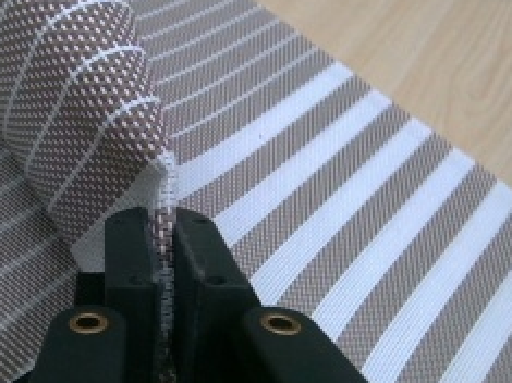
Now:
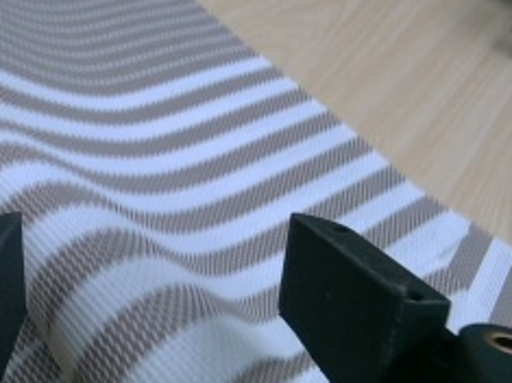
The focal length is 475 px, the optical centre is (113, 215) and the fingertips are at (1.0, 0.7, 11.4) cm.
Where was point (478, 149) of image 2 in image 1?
[416, 59]
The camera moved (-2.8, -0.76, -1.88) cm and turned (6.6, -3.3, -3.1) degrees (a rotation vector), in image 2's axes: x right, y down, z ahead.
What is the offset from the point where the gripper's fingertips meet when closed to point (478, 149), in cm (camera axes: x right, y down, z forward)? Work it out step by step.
Same point in image 1: (416, 59)
Lens distortion: small
Corrected for the turn = (416, 59) rotated by (-6.6, 3.3, 3.1) degrees = (453, 130)
Disparity in x = 453 − 478 = -25 px
Pixels from centre = 453 − 113 = 340 px
Depth = (focal length × move right − pixels from centre × move ahead) ÷ disparity = (475 × (-2.8) − 340 × (-1.88)) ÷ (-25) = (-1330 − (-639.2)) ÷ (-25) = -690.8 ÷ (-25) = 27.6 cm
Right of the camera ≈ 21.5 cm
Down from the camera ≈ -3.9 cm
From the fingertips = (right, down, depth) − fingertips = (21.5, -3.9, 27.6) − (1.0, 0.7, 11.4) = (20.5, -4.6, 16.2) cm
Between the fingers? no
